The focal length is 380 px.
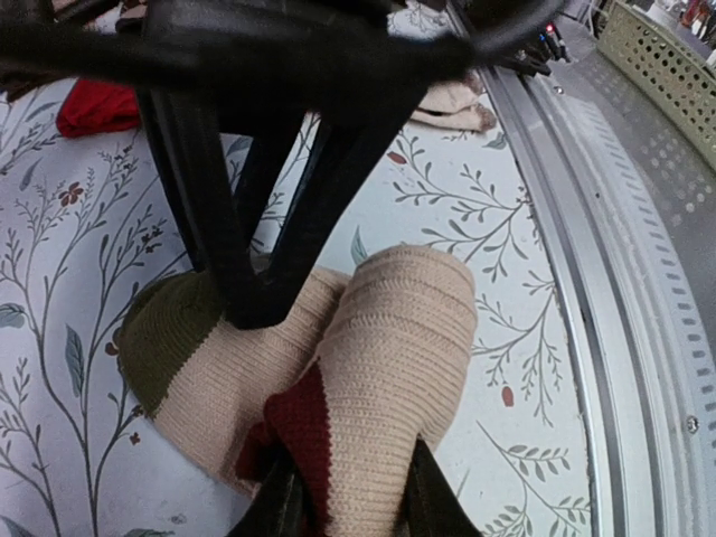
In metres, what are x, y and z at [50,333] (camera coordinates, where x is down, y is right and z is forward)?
(0.028, -0.119, 0.116)

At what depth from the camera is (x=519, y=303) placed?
160mm

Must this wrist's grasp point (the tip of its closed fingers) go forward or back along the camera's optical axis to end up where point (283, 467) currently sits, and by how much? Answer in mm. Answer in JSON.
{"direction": "back", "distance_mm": 20}

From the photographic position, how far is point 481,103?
244 mm

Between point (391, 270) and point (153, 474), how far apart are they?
10.2cm

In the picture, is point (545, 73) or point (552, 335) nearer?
point (552, 335)

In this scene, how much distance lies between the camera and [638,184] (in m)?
0.24

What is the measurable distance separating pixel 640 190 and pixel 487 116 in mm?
143

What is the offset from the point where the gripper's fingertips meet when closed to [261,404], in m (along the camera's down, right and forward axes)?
(-0.009, -0.029, 0.014)

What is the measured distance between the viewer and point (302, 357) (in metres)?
0.12

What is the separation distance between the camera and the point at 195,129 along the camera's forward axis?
7.4 cm

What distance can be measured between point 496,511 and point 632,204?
22.6 centimetres

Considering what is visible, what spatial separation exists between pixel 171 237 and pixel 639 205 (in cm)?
29.5

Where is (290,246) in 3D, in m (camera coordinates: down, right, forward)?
(-0.004, -0.017, 0.102)

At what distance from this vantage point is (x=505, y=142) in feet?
0.73

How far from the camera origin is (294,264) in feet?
0.34

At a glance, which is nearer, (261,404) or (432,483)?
(432,483)

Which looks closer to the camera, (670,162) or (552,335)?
(552,335)

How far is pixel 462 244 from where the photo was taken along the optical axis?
0.564 feet

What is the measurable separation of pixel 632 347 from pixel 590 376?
0.128 feet

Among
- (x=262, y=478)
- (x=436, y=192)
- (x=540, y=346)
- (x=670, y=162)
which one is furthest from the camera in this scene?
(x=670, y=162)

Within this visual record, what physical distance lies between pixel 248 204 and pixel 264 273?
0.04 meters

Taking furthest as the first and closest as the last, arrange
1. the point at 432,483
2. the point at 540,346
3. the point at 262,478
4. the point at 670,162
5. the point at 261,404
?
the point at 670,162 → the point at 540,346 → the point at 261,404 → the point at 262,478 → the point at 432,483

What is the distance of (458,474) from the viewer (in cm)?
11.8

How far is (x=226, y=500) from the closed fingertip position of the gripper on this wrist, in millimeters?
49

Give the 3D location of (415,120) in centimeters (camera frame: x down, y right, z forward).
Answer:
(-8.6, 3.7, 21.7)

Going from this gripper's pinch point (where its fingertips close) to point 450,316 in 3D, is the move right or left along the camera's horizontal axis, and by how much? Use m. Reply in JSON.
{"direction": "right", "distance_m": 0.025}
